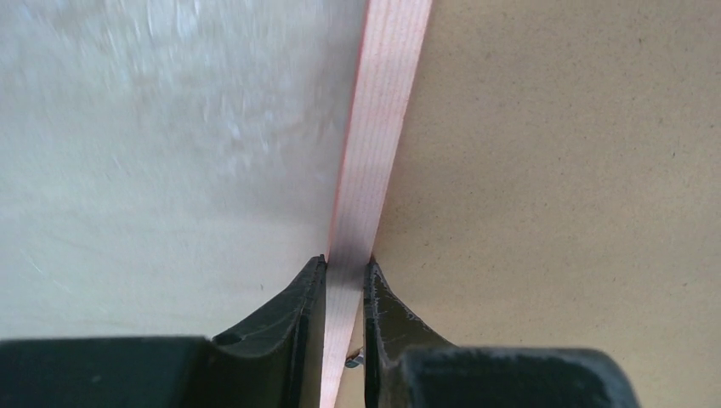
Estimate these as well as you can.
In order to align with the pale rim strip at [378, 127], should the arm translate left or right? right
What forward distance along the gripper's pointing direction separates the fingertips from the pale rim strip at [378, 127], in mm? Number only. 15
